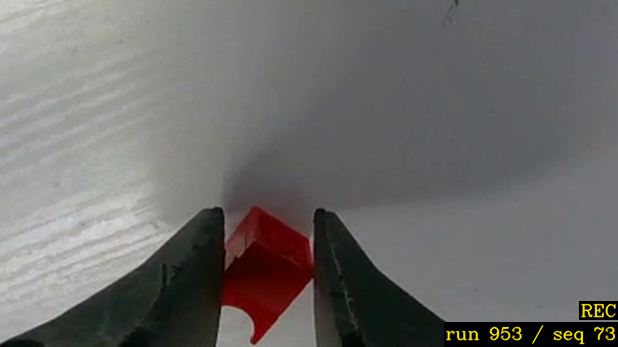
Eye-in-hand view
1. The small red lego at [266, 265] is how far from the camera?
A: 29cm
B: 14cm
B
